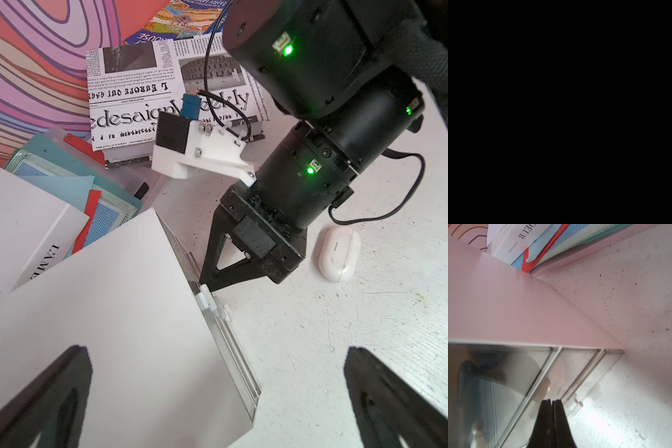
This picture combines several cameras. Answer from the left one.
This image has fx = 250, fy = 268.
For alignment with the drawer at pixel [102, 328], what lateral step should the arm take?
left: 3.3 in
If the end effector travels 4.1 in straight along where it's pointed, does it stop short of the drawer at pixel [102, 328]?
no
